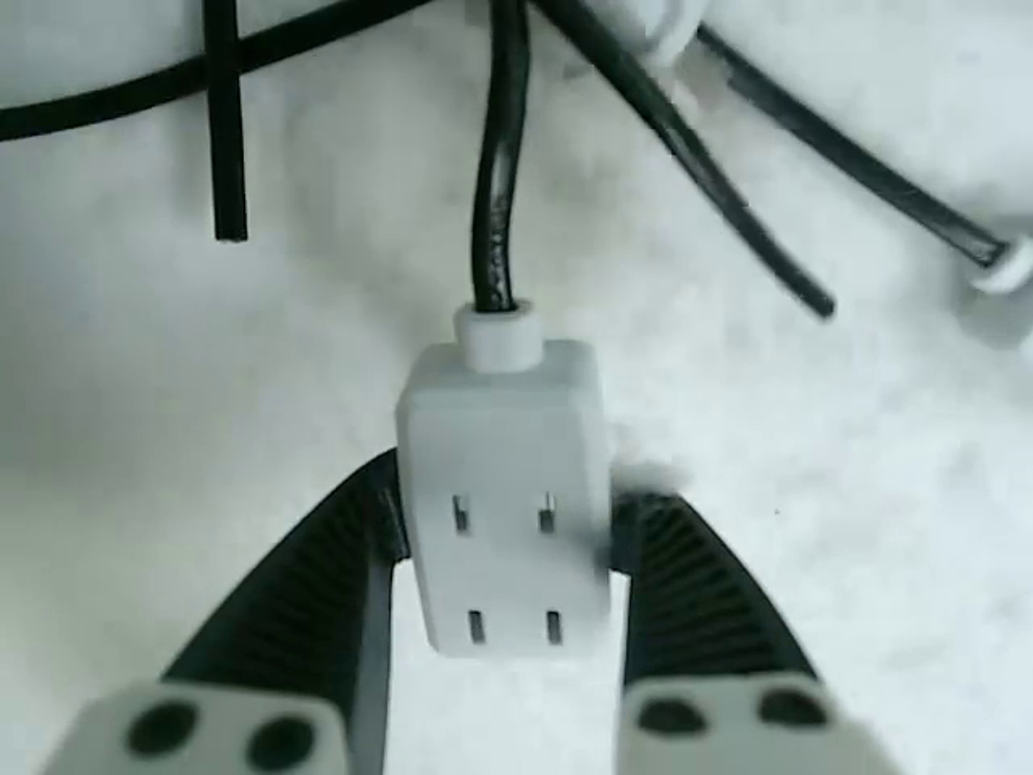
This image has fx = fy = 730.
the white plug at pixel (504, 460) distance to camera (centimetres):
11
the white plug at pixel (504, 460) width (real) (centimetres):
3
